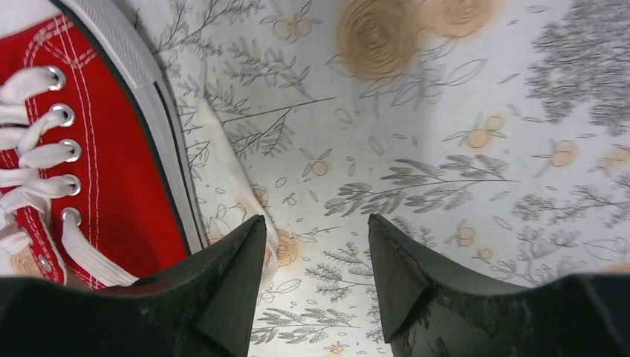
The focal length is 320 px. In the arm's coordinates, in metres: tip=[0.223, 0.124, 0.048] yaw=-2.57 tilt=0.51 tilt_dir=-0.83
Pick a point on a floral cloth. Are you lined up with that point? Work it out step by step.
Floral cloth: pixel (429, 111)
Where the gripper would land: (324, 183)
Gap right in the image ≈ 0.057 m
Gap up in the image ≈ 0.043 m
Image right, in the arm's axes = (cos(yaw), sin(yaw)) = (cos(-2.57), sin(-2.57)) = (-0.841, -0.541)
Image up, in the arm's axes = (-sin(yaw), cos(yaw)) = (0.541, -0.841)
Move = gap right · image right + gap up · image up = 0.057 · (-0.841, -0.541) + 0.043 · (0.541, -0.841) = (-0.025, -0.067) m
Target = tip + move = (0.223, 0.124) + (-0.025, -0.067) = (0.198, 0.057) m
Distance to move = √((-0.025)² + (-0.067)²) = 0.072 m
Lined up (within 0.02 m)? 0.072 ≥ 0.02, so no
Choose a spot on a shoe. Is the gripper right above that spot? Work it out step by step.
Shoe: pixel (103, 222)
Where the gripper would land: (324, 183)
Gap right in the image ≈ -0.103 m
Gap up in the image ≈ -0.001 m
Image right, in the arm's axes = (cos(yaw), sin(yaw)) = (cos(-2.57), sin(-2.57)) = (-0.841, -0.541)
Image up, in the arm's axes = (-sin(yaw), cos(yaw)) = (0.541, -0.841)
Move = gap right · image right + gap up · image up = -0.103 · (-0.841, -0.541) + (-0.001) · (0.541, -0.841) = (0.086, 0.057) m
Target = tip + move = (0.223, 0.124) + (0.086, 0.057) = (0.309, 0.181) m
Distance to move = √(0.086² + 0.057²) = 0.103 m
Lined up (within 0.02 m)? 0.103 ≥ 0.02, so no
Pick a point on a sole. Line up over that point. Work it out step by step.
Sole: pixel (119, 44)
Where the gripper would land: (324, 183)
Gap right in the image ≈ -0.094 m
Gap up in the image ≈ 0.078 m
Image right, in the arm's axes = (cos(yaw), sin(yaw)) = (cos(-2.57), sin(-2.57)) = (-0.841, -0.541)
Image up, in the arm's axes = (-sin(yaw), cos(yaw)) = (0.541, -0.841)
Move = gap right · image right + gap up · image up = -0.094 · (-0.841, -0.541) + 0.078 · (0.541, -0.841) = (0.121, -0.015) m
Target = tip + move = (0.223, 0.124) + (0.121, -0.015) = (0.344, 0.109) m
Distance to move = √(0.121² + (-0.015)²) = 0.122 m
Lined up before moving (within 0.02 m)? 0.122 ≥ 0.02, so no
